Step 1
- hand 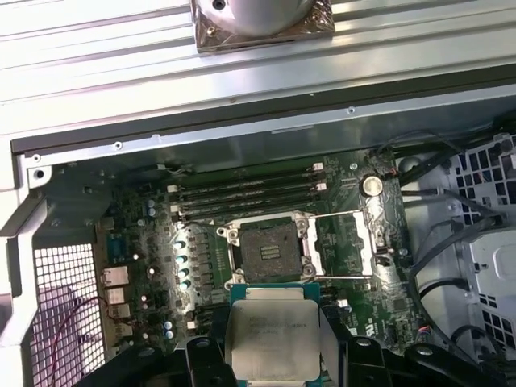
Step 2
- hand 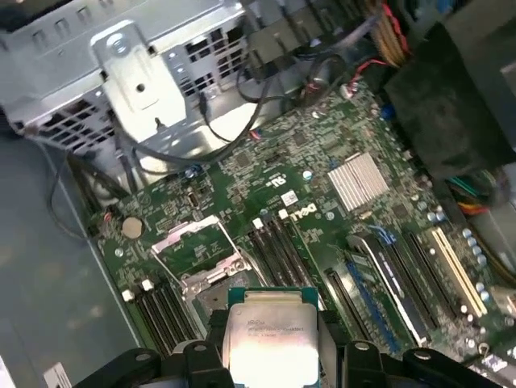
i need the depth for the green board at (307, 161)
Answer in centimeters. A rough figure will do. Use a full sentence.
From the look of it, the green board at (307, 161) is 31 cm from the camera.
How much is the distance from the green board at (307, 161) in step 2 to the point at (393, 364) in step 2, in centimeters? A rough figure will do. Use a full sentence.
The actual distance between the green board at (307, 161) in step 2 and the point at (393, 364) in step 2 is close to 22 cm.
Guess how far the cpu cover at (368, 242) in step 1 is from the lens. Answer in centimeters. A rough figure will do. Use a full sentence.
The estimated depth of the cpu cover at (368, 242) in step 1 from the camera is 33 cm.
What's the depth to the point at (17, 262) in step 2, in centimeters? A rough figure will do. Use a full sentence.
The point at (17, 262) in step 2 has a depth from the camera of 20 cm.
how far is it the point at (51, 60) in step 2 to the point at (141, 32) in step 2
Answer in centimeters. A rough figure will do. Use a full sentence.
Between the point at (51, 60) in step 2 and the point at (141, 32) in step 2, the distance is 7 cm.
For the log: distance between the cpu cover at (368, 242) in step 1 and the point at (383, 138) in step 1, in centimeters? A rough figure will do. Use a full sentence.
A straight line from the cpu cover at (368, 242) in step 1 to the point at (383, 138) in step 1 would be 10 cm long.
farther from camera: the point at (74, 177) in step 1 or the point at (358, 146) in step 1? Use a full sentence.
Depth comparison of the point at (74, 177) in step 1 and the point at (358, 146) in step 1: the farther is the point at (358, 146) in step 1.
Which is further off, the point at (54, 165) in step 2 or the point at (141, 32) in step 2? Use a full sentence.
Of the point at (54, 165) in step 2 and the point at (141, 32) in step 2, the more remote from the camera is the point at (54, 165) in step 2.
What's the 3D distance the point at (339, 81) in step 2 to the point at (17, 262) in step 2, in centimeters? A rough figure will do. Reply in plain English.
Straight-line distance, the point at (339, 81) in step 2 to the point at (17, 262) in step 2: 30 cm.
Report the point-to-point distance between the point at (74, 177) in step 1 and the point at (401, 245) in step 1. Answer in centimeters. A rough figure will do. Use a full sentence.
Measured point to point, the point at (74, 177) in step 1 and the point at (401, 245) in step 1 are 30 cm apart.
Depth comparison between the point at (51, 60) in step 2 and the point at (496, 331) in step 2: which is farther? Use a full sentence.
Of the point at (51, 60) in step 2 and the point at (496, 331) in step 2, the more distant from the viewpoint is the point at (496, 331) in step 2.
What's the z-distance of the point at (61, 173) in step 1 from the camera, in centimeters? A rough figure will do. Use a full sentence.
The picture puts the point at (61, 173) in step 1 at a depth of 22 cm.
